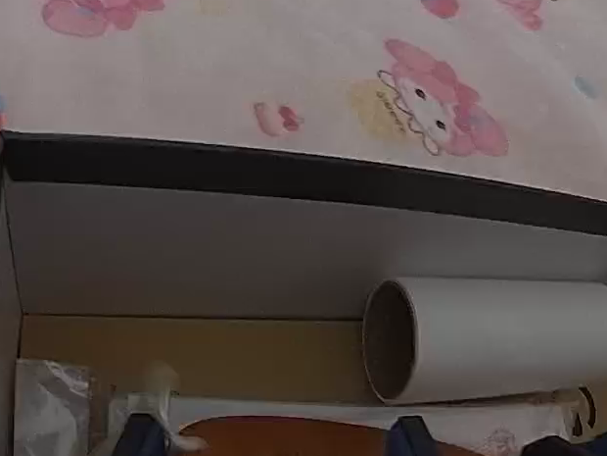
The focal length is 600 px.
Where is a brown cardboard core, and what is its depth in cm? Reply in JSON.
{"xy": [390, 313], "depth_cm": 19.8}
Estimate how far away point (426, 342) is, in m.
0.18
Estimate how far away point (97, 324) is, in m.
0.20
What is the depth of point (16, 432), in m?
0.16
